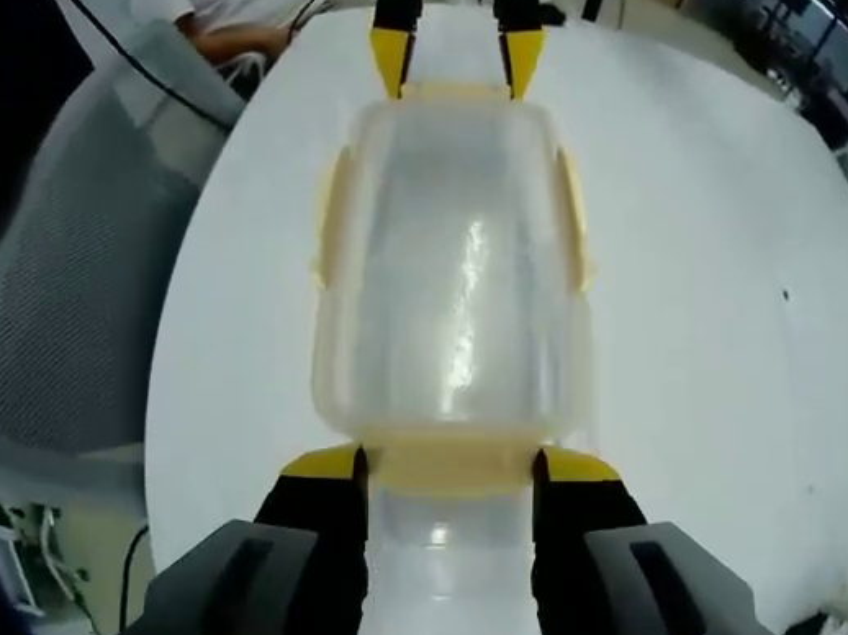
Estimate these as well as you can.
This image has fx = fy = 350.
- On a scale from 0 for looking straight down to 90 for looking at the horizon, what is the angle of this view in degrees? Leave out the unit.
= 18
